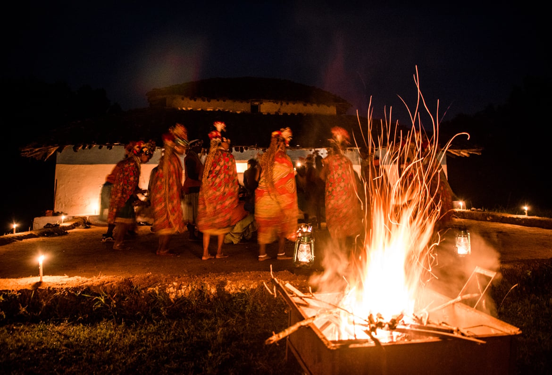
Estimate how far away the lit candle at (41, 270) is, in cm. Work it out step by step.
Opposite edges: (41, 254), (41, 281)
Physical span ≈ 28.1 cm
Span in pixels = 281 - 254 = 27 px
Focal length ≈ 370 px
Distance from the camera = focal length · physical span / span in pixels = 370 · 28.1 / 27 = 385.1 cm
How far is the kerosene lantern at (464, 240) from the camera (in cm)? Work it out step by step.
Opposite edges: (462, 229), (464, 255)
Physical span ≈ 34.4 cm
Span in pixels = √((464 - 462)² + (255 - 229)²) = 26 px
Distance from the camera = focal length · physical span / span in pixels = 370 · 34.4 / 26 = 489.5 cm
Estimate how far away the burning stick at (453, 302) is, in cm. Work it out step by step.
Opposite edges: (427, 311), (479, 293)
Physical span ≈ 35.6 cm
Span in pixels = √((479 - 427)² + (311 - 293)²) = 55 px
Distance from the camera = focal length · physical span / span in pixels = 370 · 35.6 / 55 = 239.5 cm
